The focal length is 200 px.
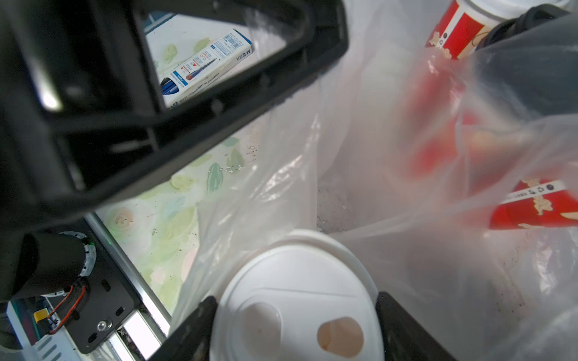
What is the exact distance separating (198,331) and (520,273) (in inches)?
15.14

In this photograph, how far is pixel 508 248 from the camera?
0.882 ft

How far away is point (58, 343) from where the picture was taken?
238mm

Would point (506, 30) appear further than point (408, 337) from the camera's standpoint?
Yes

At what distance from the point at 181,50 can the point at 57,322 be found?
15.83 inches

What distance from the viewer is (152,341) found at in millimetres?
239

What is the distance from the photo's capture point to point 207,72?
329mm

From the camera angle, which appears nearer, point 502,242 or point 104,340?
point 104,340

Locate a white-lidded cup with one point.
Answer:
[291,275]

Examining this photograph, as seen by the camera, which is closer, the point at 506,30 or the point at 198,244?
the point at 506,30

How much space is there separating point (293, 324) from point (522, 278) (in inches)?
13.96

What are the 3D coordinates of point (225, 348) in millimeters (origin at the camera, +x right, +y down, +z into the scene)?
(-25, 57, 76)

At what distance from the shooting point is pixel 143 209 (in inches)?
11.16

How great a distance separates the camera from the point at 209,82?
1.092ft

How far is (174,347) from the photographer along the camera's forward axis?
6.5cm

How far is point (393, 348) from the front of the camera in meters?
0.078

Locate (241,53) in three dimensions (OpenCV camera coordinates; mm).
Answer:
(-85, -212, 345)

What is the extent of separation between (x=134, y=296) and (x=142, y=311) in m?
0.020
